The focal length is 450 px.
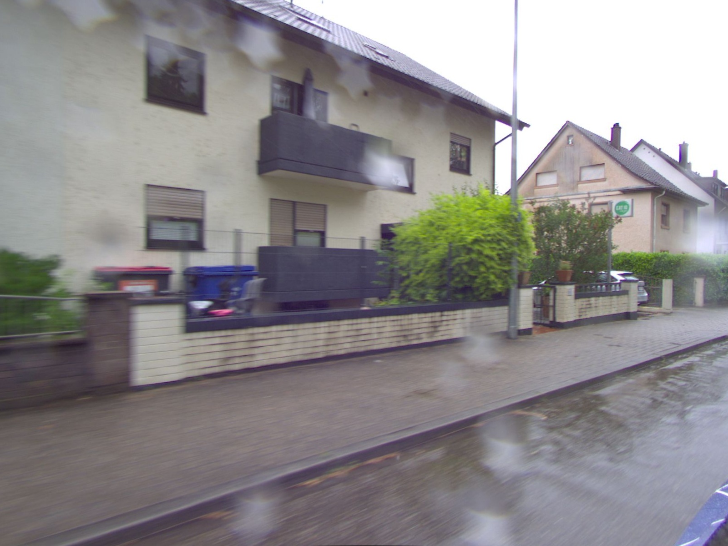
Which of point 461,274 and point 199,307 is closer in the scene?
point 199,307

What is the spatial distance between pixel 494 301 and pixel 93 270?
25.2ft

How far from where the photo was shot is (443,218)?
30.8ft

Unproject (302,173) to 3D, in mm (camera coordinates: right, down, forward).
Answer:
(-1454, -2269, 10679)

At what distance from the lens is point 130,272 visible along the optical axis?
8.25m

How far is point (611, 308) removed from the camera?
483 inches

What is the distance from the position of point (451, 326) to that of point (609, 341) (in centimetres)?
342

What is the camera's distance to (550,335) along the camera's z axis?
9349mm

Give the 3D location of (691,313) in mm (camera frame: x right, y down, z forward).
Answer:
(10730, 1263, 14706)

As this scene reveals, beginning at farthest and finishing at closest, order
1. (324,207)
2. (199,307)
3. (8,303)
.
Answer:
1. (324,207)
2. (199,307)
3. (8,303)

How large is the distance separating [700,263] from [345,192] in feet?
49.0

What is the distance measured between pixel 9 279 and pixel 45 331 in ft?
2.72

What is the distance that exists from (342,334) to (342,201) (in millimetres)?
6344

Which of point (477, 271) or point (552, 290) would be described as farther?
point (552, 290)

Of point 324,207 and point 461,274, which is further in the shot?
point 324,207

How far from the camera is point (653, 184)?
85.7 feet

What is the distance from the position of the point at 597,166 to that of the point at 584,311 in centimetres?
2148

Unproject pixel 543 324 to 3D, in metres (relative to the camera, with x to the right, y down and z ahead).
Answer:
(4.37, 1.21, 11.03)

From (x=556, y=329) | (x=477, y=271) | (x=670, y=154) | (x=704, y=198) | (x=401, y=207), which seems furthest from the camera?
(x=670, y=154)

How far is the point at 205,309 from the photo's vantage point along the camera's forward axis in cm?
651

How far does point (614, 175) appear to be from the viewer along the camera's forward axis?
92.1 feet

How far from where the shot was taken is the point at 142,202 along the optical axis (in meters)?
9.08

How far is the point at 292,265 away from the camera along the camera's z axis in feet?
33.6
